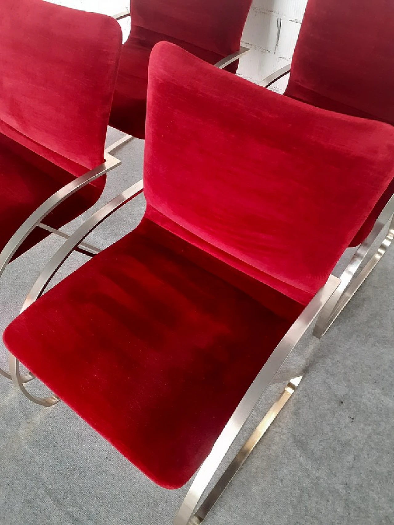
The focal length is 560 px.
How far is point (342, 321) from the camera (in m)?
1.644
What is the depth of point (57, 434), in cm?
142.9
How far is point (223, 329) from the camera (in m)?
1.218
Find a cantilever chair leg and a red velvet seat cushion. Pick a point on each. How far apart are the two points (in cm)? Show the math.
Cantilever chair leg: pixel (54, 268), depth ≈ 122.1 cm
Red velvet seat cushion: pixel (149, 349), depth ≈ 117.0 cm
Gap across the image ≈ 26.8 cm
Depth gap = 122.1 − 117.0 = 5.1 cm
Total distance = √(gap across the image² + depth gap²) = √(26.8² + 5.1²) = 27.3 cm
